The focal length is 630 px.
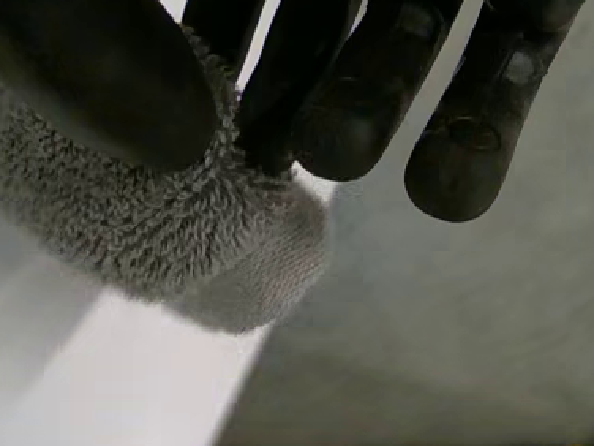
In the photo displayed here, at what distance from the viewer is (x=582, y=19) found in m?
0.569

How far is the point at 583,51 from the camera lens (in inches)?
23.12

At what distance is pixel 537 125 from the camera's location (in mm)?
632

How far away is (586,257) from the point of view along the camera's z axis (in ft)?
2.304

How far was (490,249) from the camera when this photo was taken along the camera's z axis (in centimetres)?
72.4

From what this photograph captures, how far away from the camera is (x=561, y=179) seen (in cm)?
65.8

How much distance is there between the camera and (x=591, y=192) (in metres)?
0.659
